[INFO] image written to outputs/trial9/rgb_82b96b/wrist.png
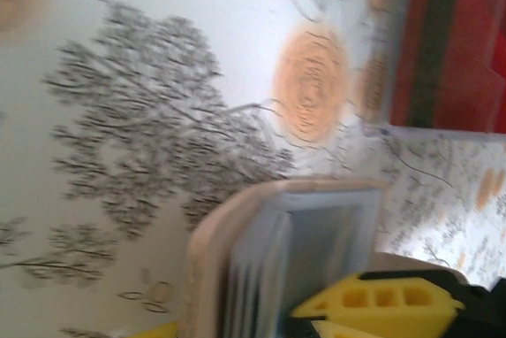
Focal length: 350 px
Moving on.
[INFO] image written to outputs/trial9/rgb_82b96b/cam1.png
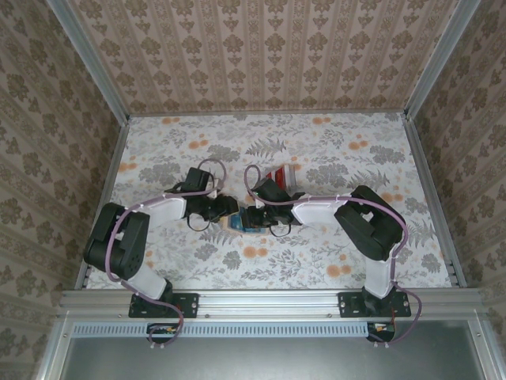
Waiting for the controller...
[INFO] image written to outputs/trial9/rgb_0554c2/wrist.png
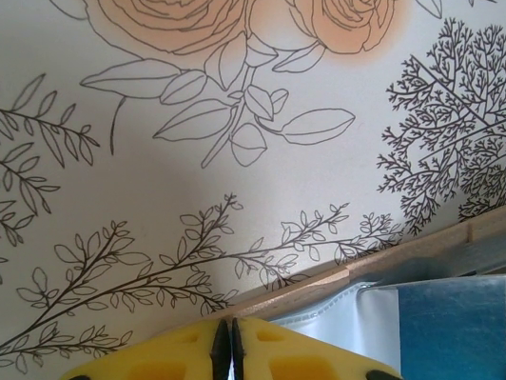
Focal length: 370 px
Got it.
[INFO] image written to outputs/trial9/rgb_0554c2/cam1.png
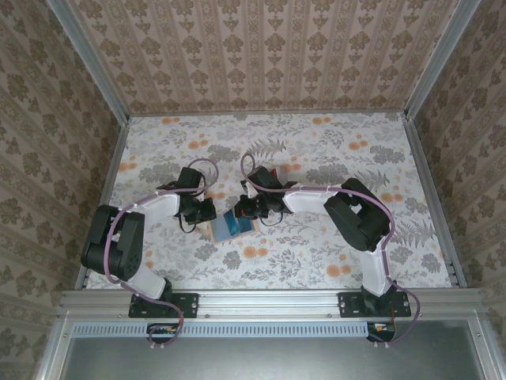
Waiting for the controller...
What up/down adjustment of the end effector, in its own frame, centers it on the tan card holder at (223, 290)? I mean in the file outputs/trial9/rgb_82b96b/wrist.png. 11 millimeters up
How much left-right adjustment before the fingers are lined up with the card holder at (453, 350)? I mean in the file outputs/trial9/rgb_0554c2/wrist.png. 63 millimeters right
